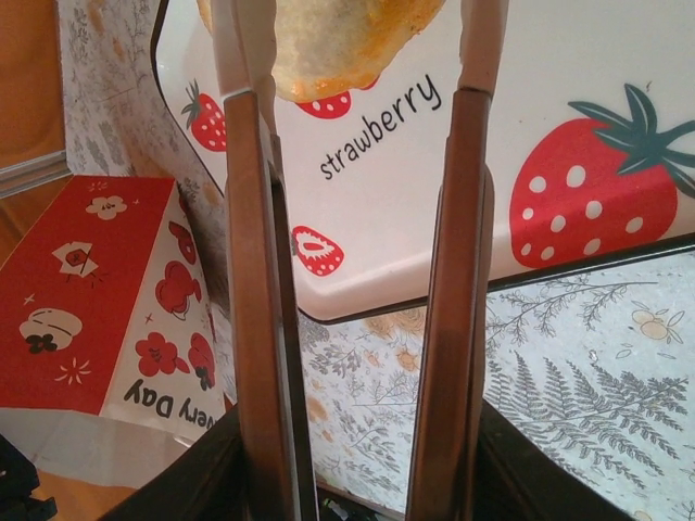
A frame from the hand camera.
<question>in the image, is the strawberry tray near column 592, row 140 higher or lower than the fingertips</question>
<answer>higher</answer>
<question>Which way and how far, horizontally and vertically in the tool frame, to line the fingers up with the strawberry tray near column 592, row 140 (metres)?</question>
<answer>right 0.092 m; up 0.041 m</answer>
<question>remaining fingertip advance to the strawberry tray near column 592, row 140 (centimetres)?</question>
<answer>about 9.7 cm</answer>
